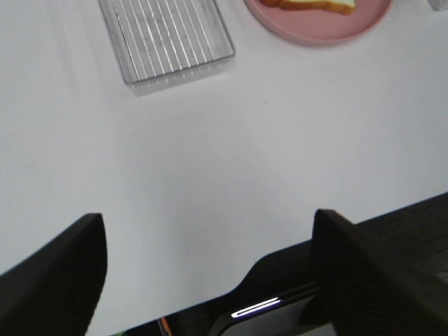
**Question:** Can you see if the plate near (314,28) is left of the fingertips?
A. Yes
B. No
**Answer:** B

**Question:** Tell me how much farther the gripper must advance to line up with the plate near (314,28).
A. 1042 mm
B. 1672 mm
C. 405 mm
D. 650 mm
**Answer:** C

